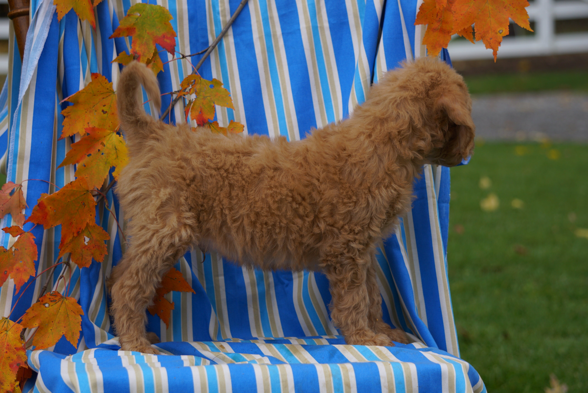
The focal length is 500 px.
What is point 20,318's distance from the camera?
2.08m

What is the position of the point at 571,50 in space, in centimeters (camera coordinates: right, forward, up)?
(790, 1418, 415)

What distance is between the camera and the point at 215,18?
256 cm

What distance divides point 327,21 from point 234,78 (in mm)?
556

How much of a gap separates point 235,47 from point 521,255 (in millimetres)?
3456

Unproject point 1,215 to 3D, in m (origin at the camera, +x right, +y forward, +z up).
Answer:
(-1.24, 2.12, -0.08)

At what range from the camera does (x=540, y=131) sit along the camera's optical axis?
9922 mm

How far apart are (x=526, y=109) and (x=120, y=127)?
1097 centimetres

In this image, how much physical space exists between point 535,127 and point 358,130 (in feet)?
31.1

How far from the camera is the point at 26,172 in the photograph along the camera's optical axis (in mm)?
2193

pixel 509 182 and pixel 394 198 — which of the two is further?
pixel 509 182

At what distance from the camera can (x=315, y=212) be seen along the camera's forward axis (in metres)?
1.99

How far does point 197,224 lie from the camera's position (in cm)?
199

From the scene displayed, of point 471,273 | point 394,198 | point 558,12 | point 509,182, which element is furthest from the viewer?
point 558,12

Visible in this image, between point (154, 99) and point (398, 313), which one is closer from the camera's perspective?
point (154, 99)

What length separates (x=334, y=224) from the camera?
1979mm

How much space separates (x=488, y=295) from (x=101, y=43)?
11.1 ft

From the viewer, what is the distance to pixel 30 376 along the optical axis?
201 cm

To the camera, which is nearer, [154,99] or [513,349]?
[154,99]

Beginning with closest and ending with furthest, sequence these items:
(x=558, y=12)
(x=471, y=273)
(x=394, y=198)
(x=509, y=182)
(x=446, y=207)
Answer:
(x=394, y=198) < (x=446, y=207) < (x=471, y=273) < (x=509, y=182) < (x=558, y=12)

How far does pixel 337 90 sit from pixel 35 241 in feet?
5.17

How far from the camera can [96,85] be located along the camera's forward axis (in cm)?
220

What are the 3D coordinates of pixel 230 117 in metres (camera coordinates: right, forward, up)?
(-0.32, 2.52, 0.40)
